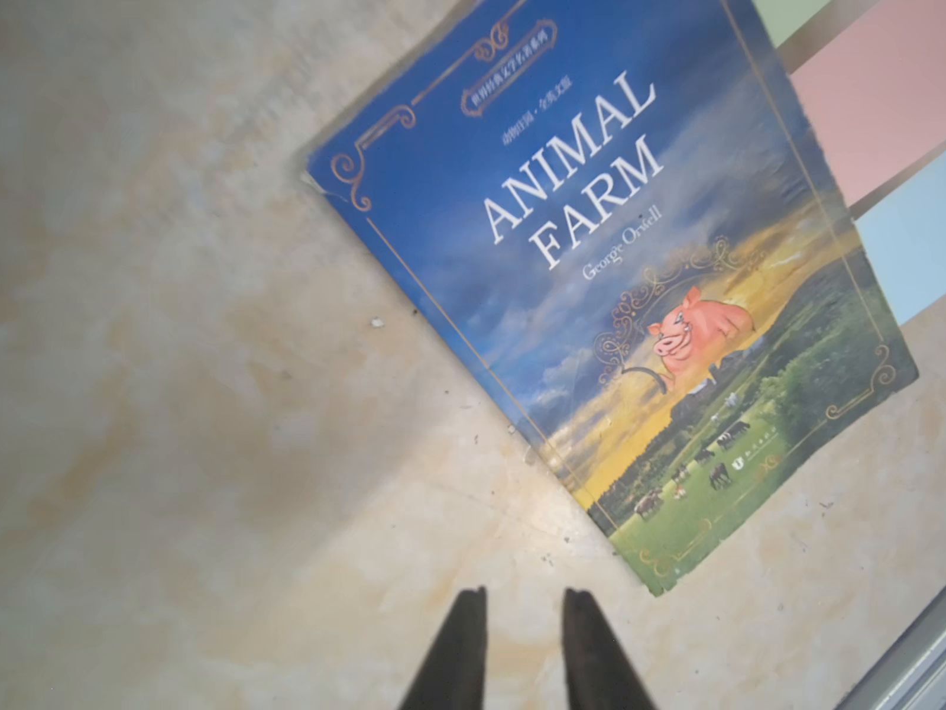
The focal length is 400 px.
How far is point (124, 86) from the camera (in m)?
0.12
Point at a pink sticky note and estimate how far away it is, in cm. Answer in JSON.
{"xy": [896, 84], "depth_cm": 15.9}
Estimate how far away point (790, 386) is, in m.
0.17
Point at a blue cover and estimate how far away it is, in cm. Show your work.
Position in the image: (580, 181)
Endpoints: (476, 376), (800, 108)
Apparent size = √((800 - 476)² + (376 - 108)²) = 420 px
True size ≈ 15.3 cm
Depth = focal length × true size / apparent size = 400 × 15.3 / 420 = 14.6 cm
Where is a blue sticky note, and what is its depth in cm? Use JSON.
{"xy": [931, 232], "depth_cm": 17.3}
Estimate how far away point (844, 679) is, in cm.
21.0
